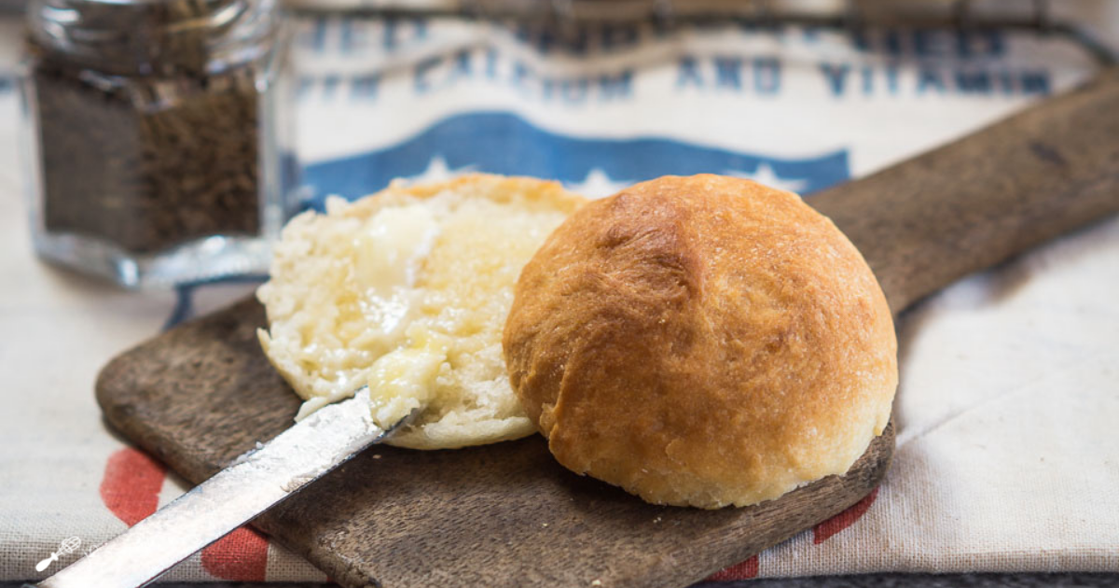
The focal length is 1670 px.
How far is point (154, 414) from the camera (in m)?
0.396
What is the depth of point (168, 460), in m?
0.389
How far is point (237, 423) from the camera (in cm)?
39.1
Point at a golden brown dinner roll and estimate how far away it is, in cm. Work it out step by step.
Position in the image: (700, 343)
Edge pixels: (509, 319), (895, 366)
Size in the image = sqrt((895 - 509)^2 + (366 - 319)^2) = 389 px
Physical size ≈ 8.3 cm
Distance from the camera = focal length * physical size / size in the image = 1670 * 8.3 / 389 = 35.6 cm
